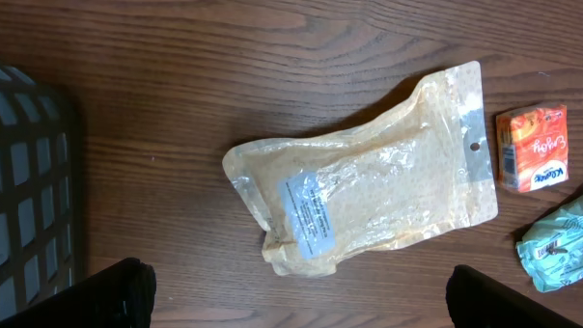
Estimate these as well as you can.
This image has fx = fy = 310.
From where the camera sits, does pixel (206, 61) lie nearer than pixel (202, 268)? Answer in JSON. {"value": true}
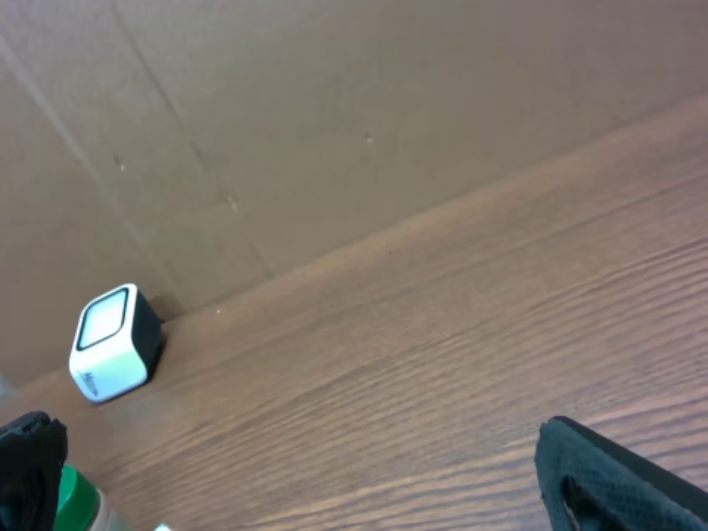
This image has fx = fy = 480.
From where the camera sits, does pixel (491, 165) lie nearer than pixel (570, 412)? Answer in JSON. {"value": false}
